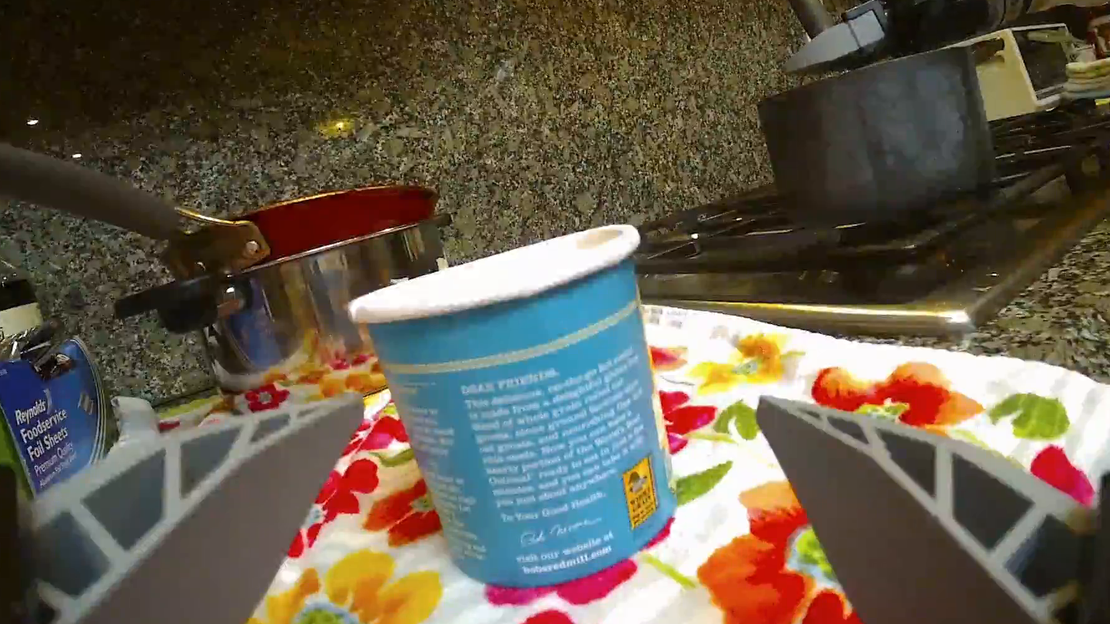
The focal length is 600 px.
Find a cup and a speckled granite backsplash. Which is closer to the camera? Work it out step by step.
Cup: pixel (516, 366), depth ~ 14.3 cm
Speckled granite backsplash: pixel (572, 74), depth ~ 81.6 cm
Depths: 14.3 < 81.6
Closer: cup
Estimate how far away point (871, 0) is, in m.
0.459
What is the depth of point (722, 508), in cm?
16.5
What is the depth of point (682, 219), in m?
0.806
